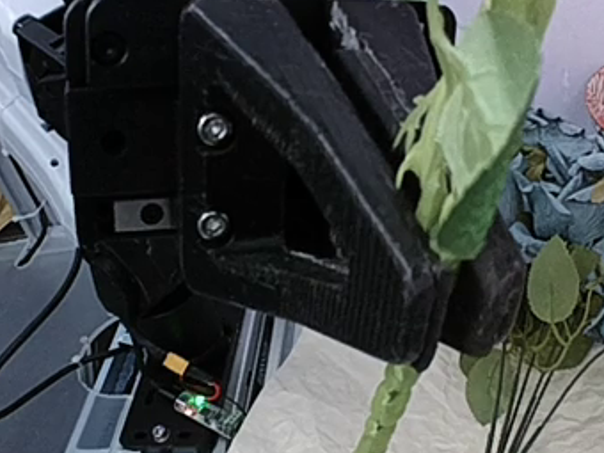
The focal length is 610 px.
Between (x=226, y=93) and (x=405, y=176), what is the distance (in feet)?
0.136

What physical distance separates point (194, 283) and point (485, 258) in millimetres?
74

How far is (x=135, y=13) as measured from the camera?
0.387ft

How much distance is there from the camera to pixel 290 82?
97mm

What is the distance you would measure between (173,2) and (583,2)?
0.491 m

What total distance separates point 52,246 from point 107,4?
0.586m

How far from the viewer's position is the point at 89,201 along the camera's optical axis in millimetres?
142

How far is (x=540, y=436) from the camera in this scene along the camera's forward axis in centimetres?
32.3

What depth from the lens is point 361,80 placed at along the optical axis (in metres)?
0.108

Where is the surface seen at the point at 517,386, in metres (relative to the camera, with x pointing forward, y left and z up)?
(0.350, -0.133, -0.099)

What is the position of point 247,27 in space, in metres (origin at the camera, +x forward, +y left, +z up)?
(0.108, 0.010, 0.037)

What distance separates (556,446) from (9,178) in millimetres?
600

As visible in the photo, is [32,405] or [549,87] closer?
[32,405]

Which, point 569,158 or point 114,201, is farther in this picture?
point 569,158

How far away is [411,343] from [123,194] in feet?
0.295

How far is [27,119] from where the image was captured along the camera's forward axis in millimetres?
367

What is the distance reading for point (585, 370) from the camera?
1.150 ft

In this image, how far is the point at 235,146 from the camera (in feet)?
0.392

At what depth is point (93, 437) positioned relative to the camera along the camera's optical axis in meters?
0.411

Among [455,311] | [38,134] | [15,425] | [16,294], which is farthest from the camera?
[16,294]

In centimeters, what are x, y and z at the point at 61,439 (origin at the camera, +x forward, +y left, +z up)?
(41.5, 17.9, -16.5)

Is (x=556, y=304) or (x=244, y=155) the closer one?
(x=244, y=155)

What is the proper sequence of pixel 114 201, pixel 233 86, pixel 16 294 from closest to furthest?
pixel 233 86
pixel 114 201
pixel 16 294
